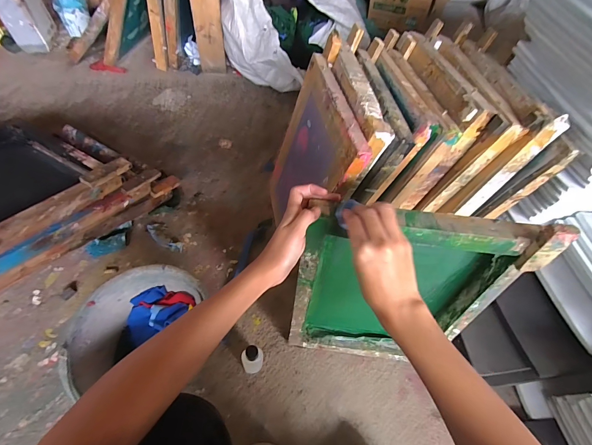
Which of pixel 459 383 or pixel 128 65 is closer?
pixel 459 383

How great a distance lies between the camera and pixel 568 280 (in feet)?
2.053

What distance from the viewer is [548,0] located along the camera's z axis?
20.30 inches

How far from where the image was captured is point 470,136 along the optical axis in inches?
21.87

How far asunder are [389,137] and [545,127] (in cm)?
25.1

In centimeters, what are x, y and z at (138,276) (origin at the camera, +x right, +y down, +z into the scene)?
(-30.9, 10.5, 60.6)

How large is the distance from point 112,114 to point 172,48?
35.6cm

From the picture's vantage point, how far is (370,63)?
2.143 ft

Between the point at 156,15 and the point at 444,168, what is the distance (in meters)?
1.123

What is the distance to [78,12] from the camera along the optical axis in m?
1.319

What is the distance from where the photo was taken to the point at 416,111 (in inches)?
22.17

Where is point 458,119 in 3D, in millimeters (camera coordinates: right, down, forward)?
(291, -183, 558)

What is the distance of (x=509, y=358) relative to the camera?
0.590 m

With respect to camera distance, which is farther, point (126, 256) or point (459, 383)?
point (126, 256)

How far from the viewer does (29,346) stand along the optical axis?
2.132 ft

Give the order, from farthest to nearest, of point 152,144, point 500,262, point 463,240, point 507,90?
point 152,144, point 507,90, point 500,262, point 463,240

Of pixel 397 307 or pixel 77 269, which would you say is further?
pixel 77 269

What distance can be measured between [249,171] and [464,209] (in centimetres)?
61.1

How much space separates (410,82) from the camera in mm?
629

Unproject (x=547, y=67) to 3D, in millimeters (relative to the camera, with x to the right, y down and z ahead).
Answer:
(441, -271, 546)

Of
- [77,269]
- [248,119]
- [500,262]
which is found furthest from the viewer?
[248,119]

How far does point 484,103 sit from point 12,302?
3.457 ft

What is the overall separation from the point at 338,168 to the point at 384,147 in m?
0.083
